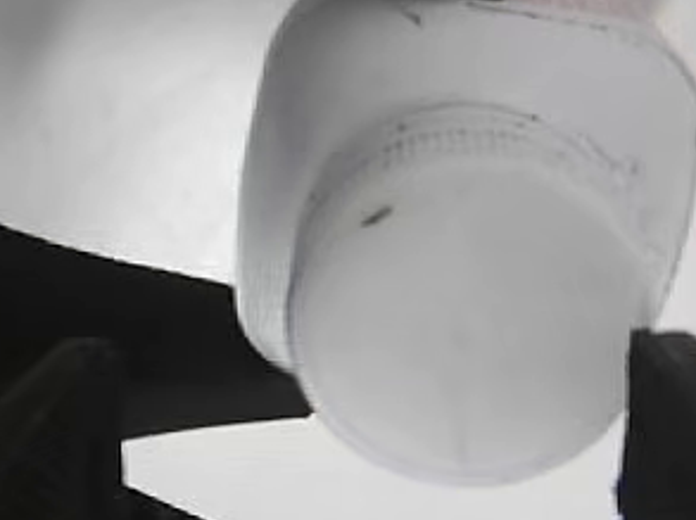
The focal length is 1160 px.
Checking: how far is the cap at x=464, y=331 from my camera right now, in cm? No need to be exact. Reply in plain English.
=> About 12 centimeters.
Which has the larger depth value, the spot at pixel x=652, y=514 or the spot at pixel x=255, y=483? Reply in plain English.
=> That would be the spot at pixel x=255, y=483.
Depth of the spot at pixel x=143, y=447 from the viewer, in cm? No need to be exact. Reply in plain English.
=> The depth is 29 centimeters.
